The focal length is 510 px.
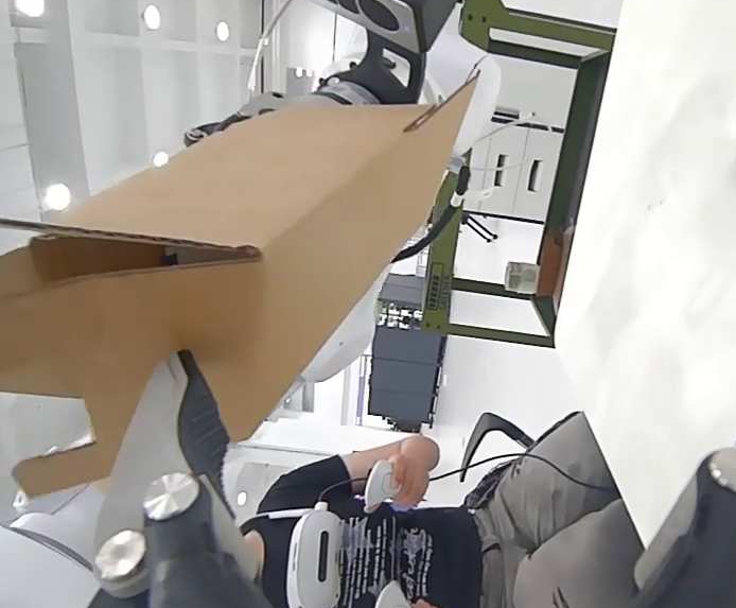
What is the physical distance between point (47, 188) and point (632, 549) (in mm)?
4774

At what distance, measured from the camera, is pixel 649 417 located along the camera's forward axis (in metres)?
0.378

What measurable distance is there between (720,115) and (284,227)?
33.2 cm

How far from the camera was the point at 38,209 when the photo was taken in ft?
13.812

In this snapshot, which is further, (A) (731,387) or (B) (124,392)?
(A) (731,387)

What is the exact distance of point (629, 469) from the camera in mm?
403

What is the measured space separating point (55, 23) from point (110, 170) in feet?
3.698

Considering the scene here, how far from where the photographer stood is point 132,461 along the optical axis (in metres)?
0.100

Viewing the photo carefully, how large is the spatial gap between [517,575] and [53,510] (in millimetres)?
605

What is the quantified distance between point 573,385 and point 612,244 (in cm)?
17.3

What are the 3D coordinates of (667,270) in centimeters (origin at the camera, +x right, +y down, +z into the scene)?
(23.8, -3.0, 37.1)

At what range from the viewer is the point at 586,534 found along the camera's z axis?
2.157 ft

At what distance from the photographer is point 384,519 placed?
867 millimetres

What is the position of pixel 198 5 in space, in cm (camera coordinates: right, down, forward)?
(-164.2, -290.9, 528.4)

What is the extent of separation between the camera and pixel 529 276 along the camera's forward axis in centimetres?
111.6

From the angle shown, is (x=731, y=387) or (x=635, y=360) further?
(x=635, y=360)

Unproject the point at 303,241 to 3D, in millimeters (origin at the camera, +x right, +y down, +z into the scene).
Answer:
(-18, -18, 150)

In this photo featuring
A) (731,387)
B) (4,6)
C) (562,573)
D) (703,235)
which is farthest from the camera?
(4,6)

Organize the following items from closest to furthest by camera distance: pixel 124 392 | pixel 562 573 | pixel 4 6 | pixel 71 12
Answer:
1. pixel 124 392
2. pixel 562 573
3. pixel 4 6
4. pixel 71 12

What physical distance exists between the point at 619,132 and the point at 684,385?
0.296 meters

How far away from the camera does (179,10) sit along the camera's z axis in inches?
199.32

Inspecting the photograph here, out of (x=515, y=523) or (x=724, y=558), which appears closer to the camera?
(x=724, y=558)

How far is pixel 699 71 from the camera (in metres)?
0.342
